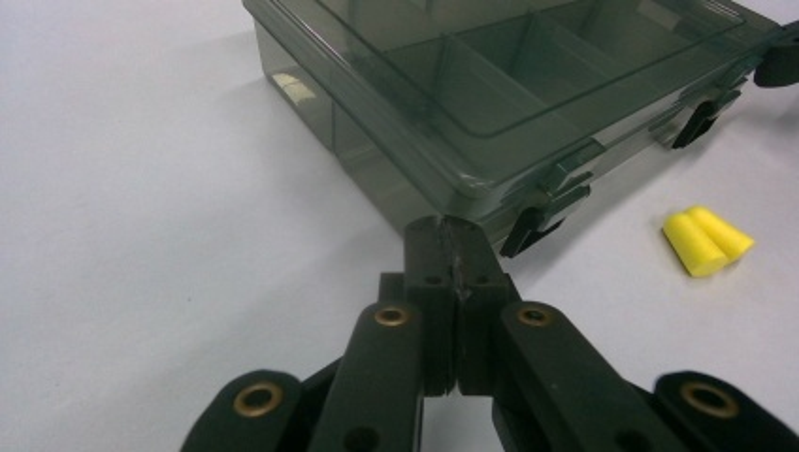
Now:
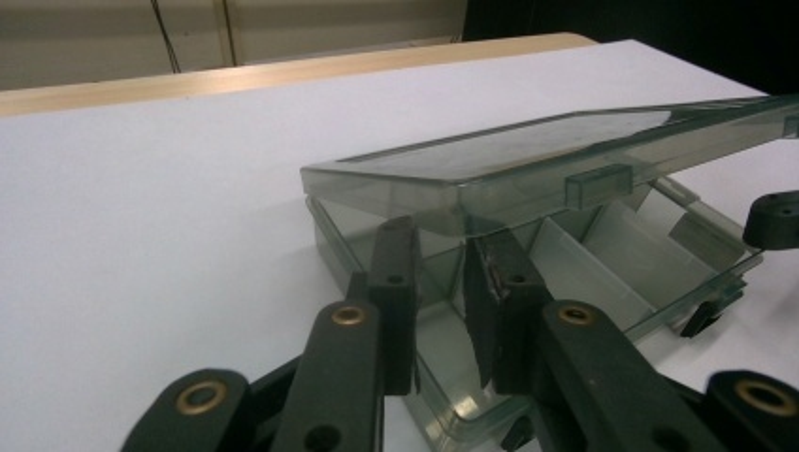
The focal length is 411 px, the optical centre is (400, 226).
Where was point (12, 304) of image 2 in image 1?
out of view
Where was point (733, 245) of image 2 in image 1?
[732, 48]
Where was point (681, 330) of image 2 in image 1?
[672, 143]
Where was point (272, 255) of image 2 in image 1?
[213, 87]
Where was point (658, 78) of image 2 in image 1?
out of view
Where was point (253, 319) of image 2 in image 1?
[198, 150]
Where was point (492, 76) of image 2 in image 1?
out of view
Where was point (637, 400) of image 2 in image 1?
on the gripper
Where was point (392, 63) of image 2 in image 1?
out of view
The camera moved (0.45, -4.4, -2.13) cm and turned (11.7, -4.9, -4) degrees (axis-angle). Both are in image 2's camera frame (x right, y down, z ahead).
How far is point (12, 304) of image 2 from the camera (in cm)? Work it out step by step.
Match in image 1: out of view, so can't triangulate
Depth by eye ≈ 18.1 cm
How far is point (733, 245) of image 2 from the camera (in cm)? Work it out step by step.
Match in image 1: (732, 48)
Lens distortion: small
With the camera's turn undone = (732, 48) rotated by (-11.7, 4.9, 4) degrees = (780, 156)
Shift in y = 156 − 245 = -89 px
Pixels from centre = 156 − 226 = -70 px
Depth = (focal length × move down − pixels from centre × move ahead) ÷ shift = (411 × (-4.4) − (-70) × (-2.13)) ÷ (-89) = (-1808.4 − 149.1) ÷ (-89) = -1957.5 ÷ (-89) = 22.0 cm
